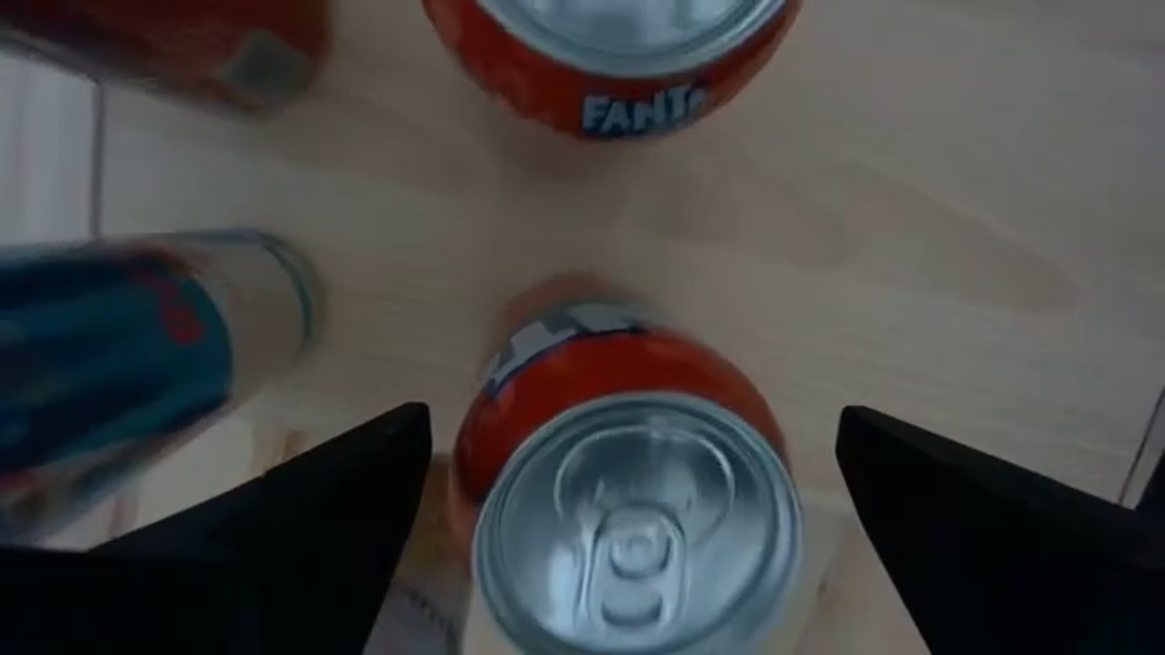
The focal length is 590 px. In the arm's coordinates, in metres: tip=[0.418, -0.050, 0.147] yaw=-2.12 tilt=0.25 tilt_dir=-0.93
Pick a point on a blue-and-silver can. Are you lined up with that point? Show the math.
Blue-and-silver can: at (155, 324)
Where the gripper would land: (640, 435)
Offset right in the picture ~ -0.097 m
Offset up in the picture ~ 0.020 m
Picture right, in the arm's axes = (cos(yaw), sin(yaw)) = (cos(-2.12), sin(-2.12)) = (-0.522, -0.853)
Picture up, in the arm's axes = (-sin(yaw), cos(yaw)) = (0.853, -0.522)
Move = offset right * picture right + offset up * picture up = -0.097 * (-0.522, -0.853) + 0.020 * (0.853, -0.522) = (0.068, 0.072) m
Target = tip + move = (0.418, -0.050) + (0.068, 0.072) = (0.486, 0.022) m
Distance to move = sqrt(0.068**2 + 0.072**2) = 0.099 m
Lined up (within 0.02 m)? 0.099 >= 0.02, so no
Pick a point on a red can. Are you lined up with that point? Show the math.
Red can: at (612, 70)
Where the gripper would land: (640, 435)
Offset right in the picture ~ -0.007 m
Offset up in the picture ~ 0.060 m
Picture right, in the arm's axes = (cos(yaw), sin(yaw)) = (cos(-2.12), sin(-2.12)) = (-0.522, -0.853)
Picture up, in the arm's axes = (-sin(yaw), cos(yaw)) = (0.853, -0.522)
Move = offset right * picture right + offset up * picture up = -0.007 * (-0.522, -0.853) + 0.060 * (0.853, -0.522) = (0.055, -0.025) m
Target = tip + move = (0.418, -0.050) + (0.055, -0.025) = (0.473, -0.075) m
Distance to move = sqrt(0.055**2 + (-0.025)**2) = 0.060 m
Lined up (within 0.02 m)? 0.060 >= 0.02, so no
